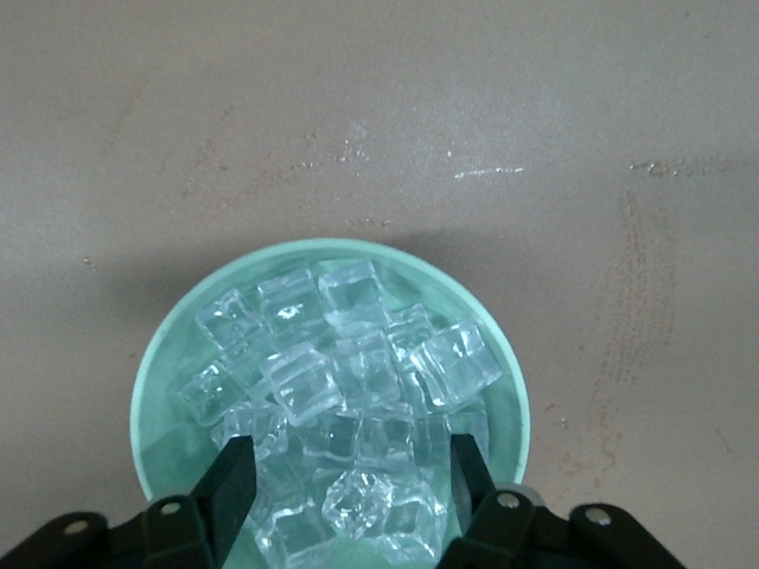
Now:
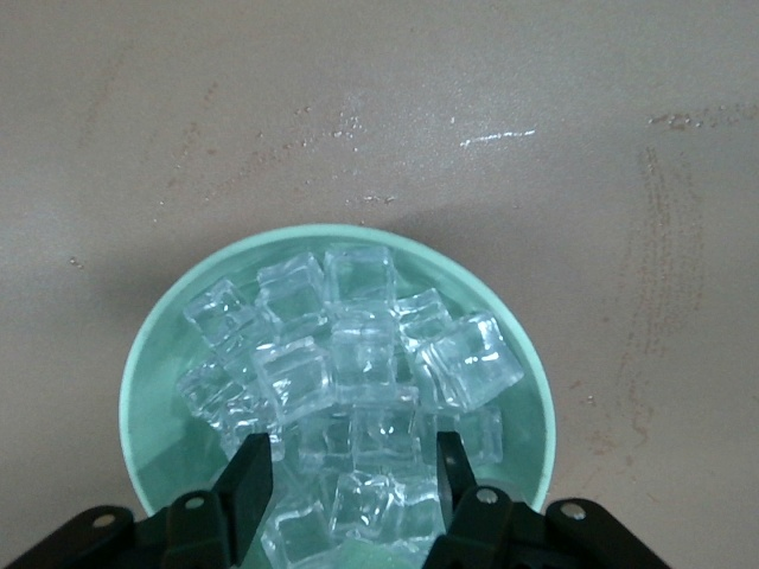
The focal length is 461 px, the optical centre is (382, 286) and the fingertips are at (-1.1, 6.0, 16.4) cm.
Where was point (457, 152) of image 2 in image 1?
[451, 183]
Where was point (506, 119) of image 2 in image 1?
[499, 156]
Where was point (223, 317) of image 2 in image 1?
[231, 323]
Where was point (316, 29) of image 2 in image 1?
[328, 62]
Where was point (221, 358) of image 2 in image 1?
[229, 361]
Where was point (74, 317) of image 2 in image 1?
[83, 312]
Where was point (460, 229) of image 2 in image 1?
[450, 254]
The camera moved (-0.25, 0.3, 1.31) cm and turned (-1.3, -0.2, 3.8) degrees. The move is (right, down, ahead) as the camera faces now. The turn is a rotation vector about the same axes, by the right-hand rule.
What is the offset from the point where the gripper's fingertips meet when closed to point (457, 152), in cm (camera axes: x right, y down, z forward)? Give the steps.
Same point in image 1: (451, 183)
Lens distortion: small, but the parallax is too slight for a reliable depth
Estimated depth: about 18.0 cm
Right of the camera = (x - centre x) * depth / focal length = (457 - 382) * 18.0 / 461 = 2.9 cm
Down from the camera = (y - centre y) * depth / focal length = (152 - 286) * 18.0 / 461 = -5.2 cm
Offset = (right, down, depth) - fingertips = (2.9, -5.2, 18.0) - (-1.1, 6.0, 16.4) = (4.0, -11.2, 1.6) cm
Between the fingers? no
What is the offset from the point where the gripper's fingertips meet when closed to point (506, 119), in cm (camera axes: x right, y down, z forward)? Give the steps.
Same point in image 1: (499, 156)
Lens distortion: small
Corrected for the turn = (499, 156) rotated by (1.3, 0.2, -3.8) degrees = (492, 137)
Parallax in y = 137 - 119 = 18 px
Pixels from centre = 137 - 286 = -149 px
Depth = (focal length * move down - pixels from centre * move ahead) / parallax = (461 * 0.3 - (-149) * 1.31) / 18 = (138.3 - (-195.19)) / 18 = 333.49 / 18 = 18.5 cm
Right of the camera = (x - centre x) * depth / focal length = (506 - 382) * 18.5 / 461 = 5.0 cm
Down from the camera = (y - centre y) * depth / focal length = (119 - 286) * 18.5 / 461 = -6.7 cm
Offset = (right, down, depth) - fingertips = (5.0, -6.7, 18.5) - (-1.1, 6.0, 16.4) = (6.1, -12.7, 2.1) cm
Between the fingers? no
